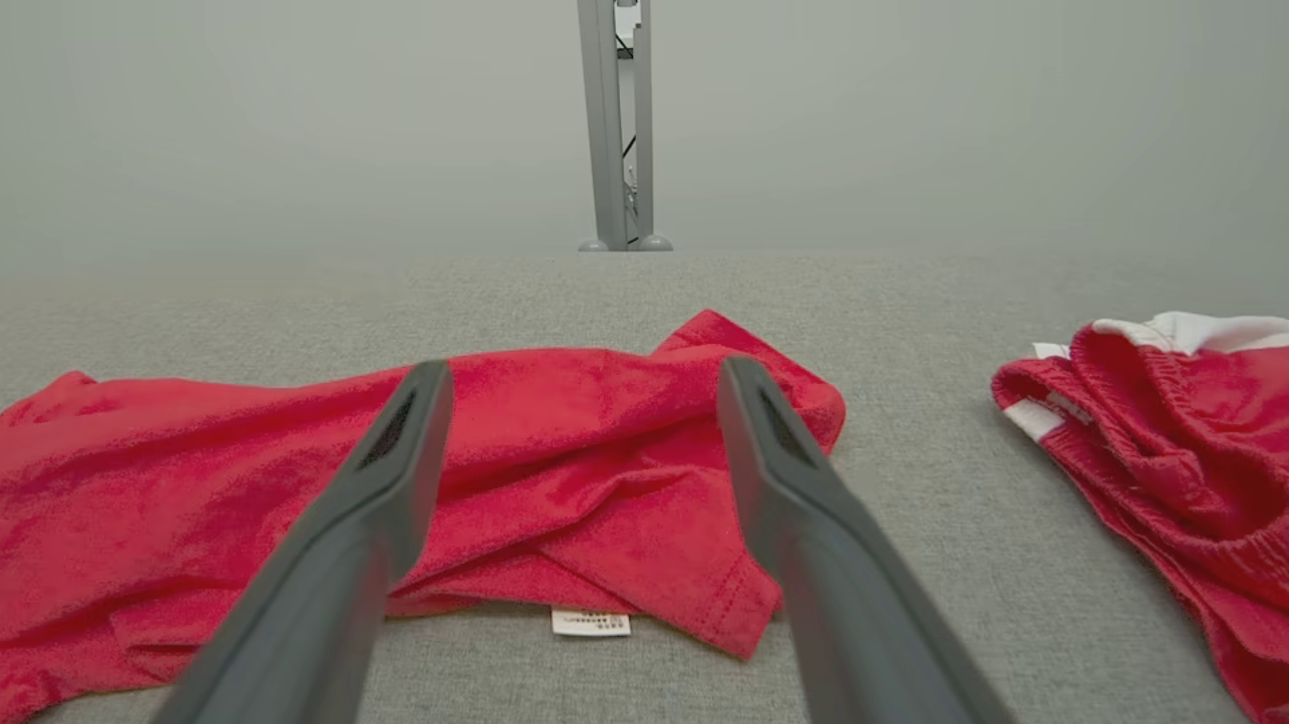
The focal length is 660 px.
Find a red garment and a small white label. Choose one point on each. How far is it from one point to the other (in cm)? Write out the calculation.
Red garment: pixel (256, 507), depth ~ 22.7 cm
Small white label: pixel (592, 621), depth ~ 21.5 cm
Offset across the image ~ 12.0 cm
Depth offset = 22.7 - 21.5 = 1.2 cm
Straight-line distance = sqrt(offset across the image**2 + depth offset**2) = sqrt(12.0**2 + 1.2**2) = 12.1 cm
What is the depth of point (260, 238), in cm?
83.4
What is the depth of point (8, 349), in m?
0.410
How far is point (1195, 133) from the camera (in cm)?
62.4
